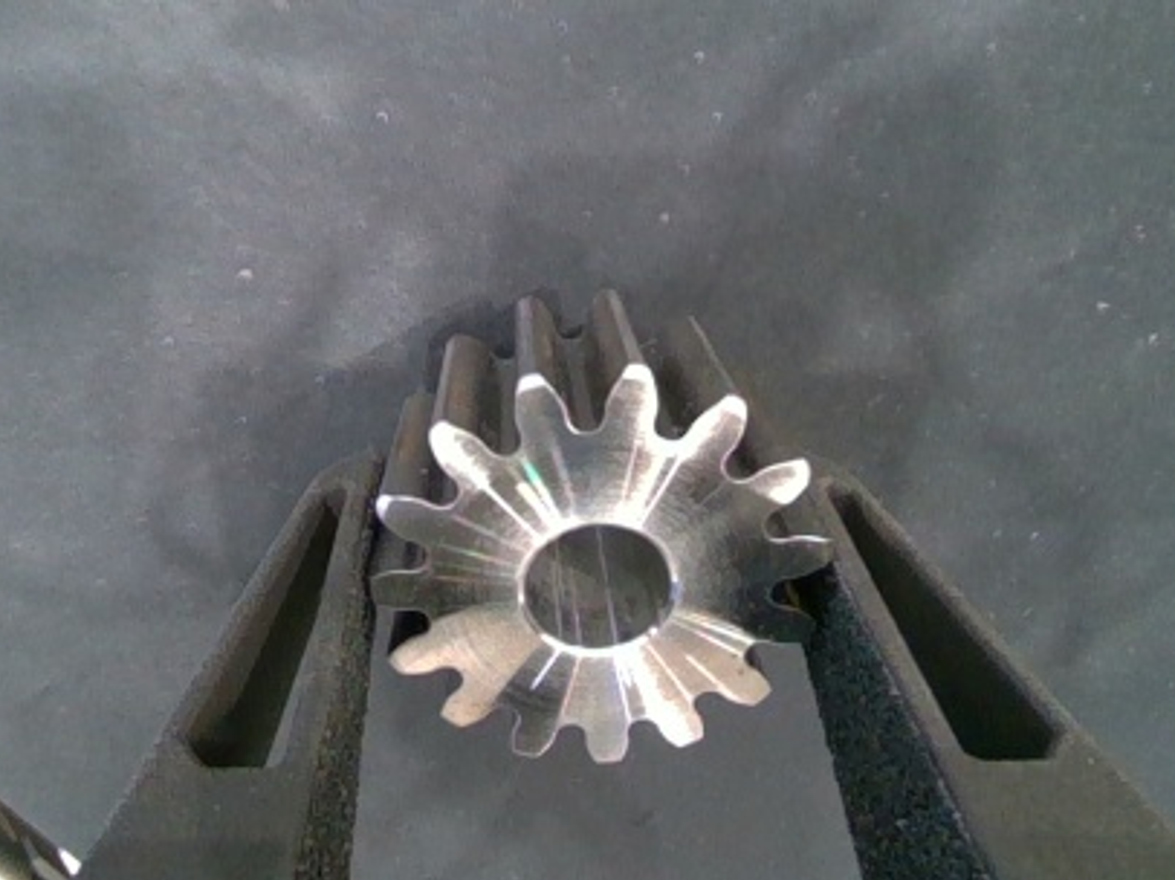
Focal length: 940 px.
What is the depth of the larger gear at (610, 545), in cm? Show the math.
Actual size ~ 4.7 cm
Endpoints: (467, 724), (732, 395)
Size in the image = sqrt((732 - 467)**2 + (724 - 395)**2) = 422 px
Distance = focal length * actual size / size in the image = 940 * 4.7 / 422 = 10.5 cm
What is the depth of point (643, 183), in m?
0.125
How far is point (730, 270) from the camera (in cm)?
13.0
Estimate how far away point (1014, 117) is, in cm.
11.9
